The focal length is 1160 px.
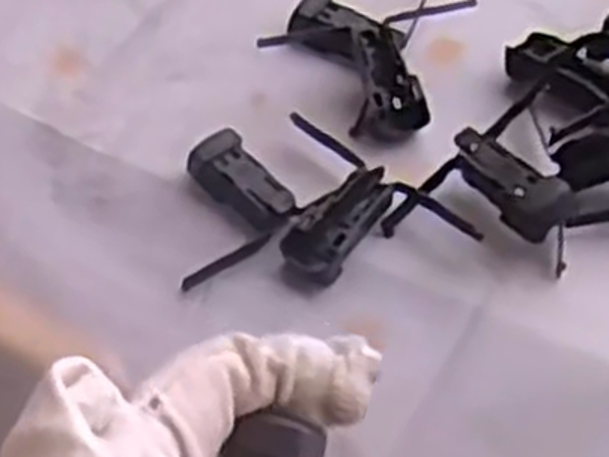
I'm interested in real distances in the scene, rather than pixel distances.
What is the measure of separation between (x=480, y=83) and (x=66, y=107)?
0.161 meters

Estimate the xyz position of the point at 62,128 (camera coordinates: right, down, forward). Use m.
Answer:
(-0.093, -0.038, 0.440)

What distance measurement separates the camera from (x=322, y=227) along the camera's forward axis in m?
0.401

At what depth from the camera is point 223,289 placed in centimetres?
39.8

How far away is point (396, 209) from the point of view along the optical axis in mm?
413

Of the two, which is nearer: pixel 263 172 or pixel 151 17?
pixel 263 172

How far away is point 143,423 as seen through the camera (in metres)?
0.254

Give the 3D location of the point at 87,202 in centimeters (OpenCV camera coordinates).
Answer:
(-7.9, -1.0, 42.1)

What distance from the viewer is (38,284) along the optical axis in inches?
15.39

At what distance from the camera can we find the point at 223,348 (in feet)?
0.901

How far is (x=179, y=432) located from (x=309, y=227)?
0.154m

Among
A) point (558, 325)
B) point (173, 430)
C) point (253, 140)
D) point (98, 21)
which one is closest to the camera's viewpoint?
point (173, 430)

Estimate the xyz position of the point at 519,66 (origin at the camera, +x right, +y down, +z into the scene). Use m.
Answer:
(0.083, -0.063, 0.449)

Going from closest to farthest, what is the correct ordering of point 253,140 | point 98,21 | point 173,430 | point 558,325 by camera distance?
point 173,430
point 558,325
point 253,140
point 98,21

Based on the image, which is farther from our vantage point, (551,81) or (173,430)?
(551,81)

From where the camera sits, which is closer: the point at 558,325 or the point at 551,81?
the point at 558,325

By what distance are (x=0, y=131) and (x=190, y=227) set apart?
0.275ft

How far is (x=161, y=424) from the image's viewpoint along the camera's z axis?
0.256m

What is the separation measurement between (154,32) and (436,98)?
0.122m

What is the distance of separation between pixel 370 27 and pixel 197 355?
212mm

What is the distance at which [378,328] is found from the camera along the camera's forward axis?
0.384 meters

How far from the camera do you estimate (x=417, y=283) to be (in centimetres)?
39.7

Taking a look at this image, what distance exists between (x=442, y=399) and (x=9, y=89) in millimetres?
207
